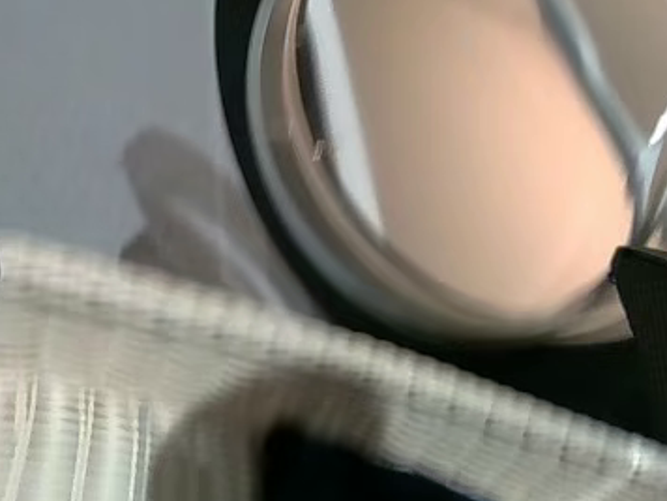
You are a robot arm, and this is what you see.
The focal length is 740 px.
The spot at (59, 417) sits 26.5cm from the camera.
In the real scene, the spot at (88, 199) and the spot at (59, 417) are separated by 48.9cm, point to point.
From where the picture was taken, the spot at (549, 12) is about 34.3cm away.
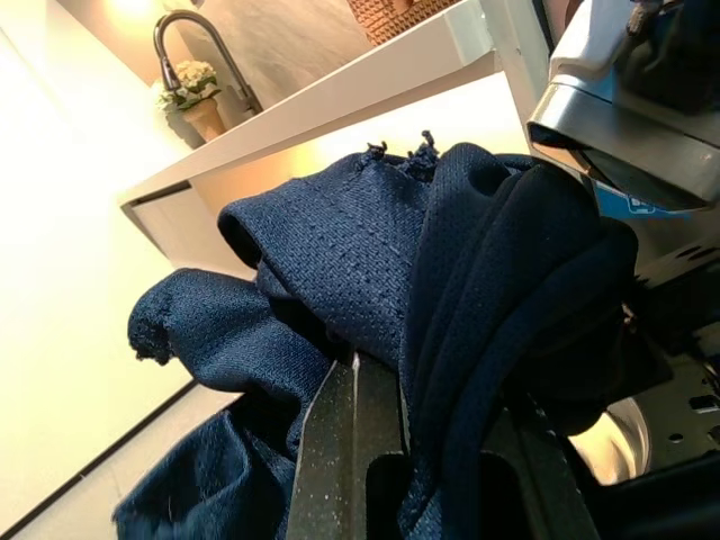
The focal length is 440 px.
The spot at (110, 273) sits 151.9cm from the camera.
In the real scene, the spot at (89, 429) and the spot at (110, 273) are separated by 54.5cm, point to point.
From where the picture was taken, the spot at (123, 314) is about 155.4cm away.
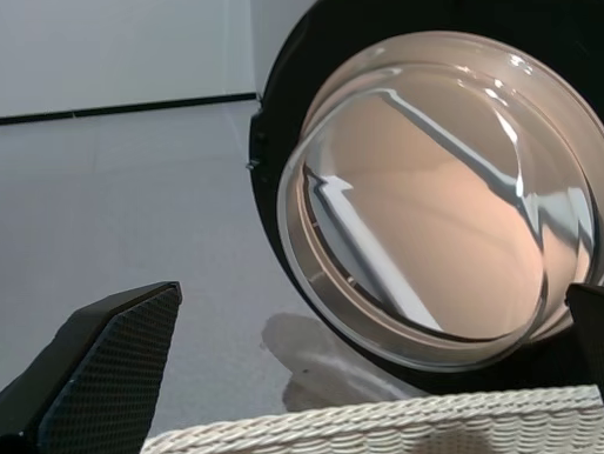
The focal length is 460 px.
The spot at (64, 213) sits 108.1cm from the camera.
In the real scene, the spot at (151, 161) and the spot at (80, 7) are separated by 61.4cm, point to point.
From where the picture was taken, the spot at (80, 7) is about 150.5cm away.
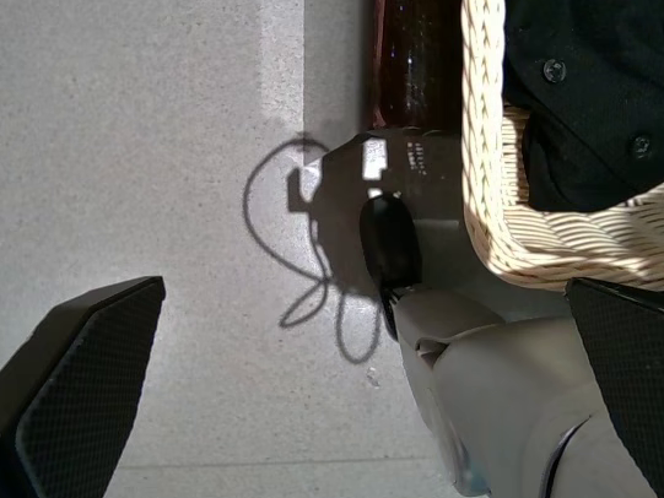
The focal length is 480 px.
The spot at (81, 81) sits 55.8cm from the camera.
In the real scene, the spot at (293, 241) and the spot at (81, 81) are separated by 31.8cm, point to point.
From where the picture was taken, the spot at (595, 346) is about 9.9cm away.
